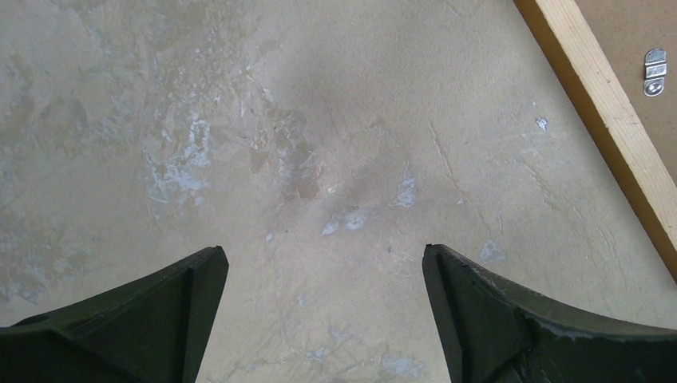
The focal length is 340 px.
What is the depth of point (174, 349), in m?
0.10
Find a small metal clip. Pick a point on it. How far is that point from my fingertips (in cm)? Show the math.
Where the fingertips would meet: at (325, 253), depth ~ 14.8 cm
Small metal clip: at (655, 59), depth ~ 18.3 cm
Ahead = object depth - fingertip depth = 18.3 - 14.8 = 3.5 cm
Right of the fingertips ~ 17.5 cm
Down from the fingertips ~ -9.8 cm
Straight-line distance = sqrt(ahead**2 + right**2 + down**2) = sqrt(3.5**2 + 17.5**2 + (-9.8)**2) = 20.4 cm
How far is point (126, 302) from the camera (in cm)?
8.3
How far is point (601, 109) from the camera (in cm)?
18.6
